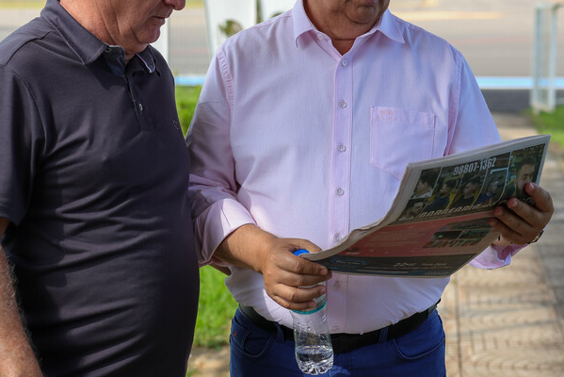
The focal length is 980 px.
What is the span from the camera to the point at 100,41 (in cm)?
197

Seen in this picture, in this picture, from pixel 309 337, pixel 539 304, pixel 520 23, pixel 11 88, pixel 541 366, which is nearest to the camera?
pixel 11 88

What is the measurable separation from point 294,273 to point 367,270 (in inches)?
6.1

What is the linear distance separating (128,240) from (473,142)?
0.88 metres

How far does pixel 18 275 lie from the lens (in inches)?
76.6

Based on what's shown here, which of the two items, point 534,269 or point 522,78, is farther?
point 522,78

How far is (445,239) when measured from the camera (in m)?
2.07

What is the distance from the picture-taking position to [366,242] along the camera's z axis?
1901 mm

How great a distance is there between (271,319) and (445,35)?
26616mm

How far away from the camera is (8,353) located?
181cm

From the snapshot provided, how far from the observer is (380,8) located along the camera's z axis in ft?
7.65

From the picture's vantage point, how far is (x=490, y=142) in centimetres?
237

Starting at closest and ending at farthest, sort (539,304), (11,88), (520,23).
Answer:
(11,88)
(539,304)
(520,23)

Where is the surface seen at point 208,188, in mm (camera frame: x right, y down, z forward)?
(-175, 1, 2337)

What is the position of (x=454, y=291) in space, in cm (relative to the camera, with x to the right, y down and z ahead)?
(110, 66, 631)

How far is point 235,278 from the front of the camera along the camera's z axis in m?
2.40

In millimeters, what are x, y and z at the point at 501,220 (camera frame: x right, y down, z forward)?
(467, 67, 2108)

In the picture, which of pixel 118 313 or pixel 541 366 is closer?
pixel 118 313

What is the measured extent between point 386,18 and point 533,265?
188 inches

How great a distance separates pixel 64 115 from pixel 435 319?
1121mm

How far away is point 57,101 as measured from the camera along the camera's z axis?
1877 mm

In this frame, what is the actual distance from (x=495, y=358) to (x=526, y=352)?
20 centimetres
